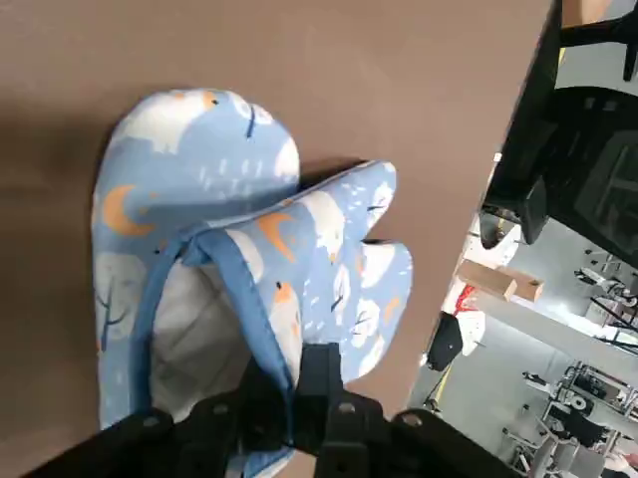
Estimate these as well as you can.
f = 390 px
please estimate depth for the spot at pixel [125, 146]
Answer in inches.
The spot at pixel [125, 146] sits 6.3 in from the camera.

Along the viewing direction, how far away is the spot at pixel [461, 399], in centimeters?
In this image, the depth of the spot at pixel [461, 399] is roughly 285.5 cm.

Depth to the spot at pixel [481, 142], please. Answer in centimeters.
The range from the camera to the spot at pixel [481, 142] is 38.4 cm.

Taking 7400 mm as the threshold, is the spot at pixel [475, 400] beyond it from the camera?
nope

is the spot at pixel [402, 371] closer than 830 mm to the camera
yep

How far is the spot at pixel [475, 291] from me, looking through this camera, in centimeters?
Along the camera's viewing axis, the spot at pixel [475, 291] is 198.6 cm out.

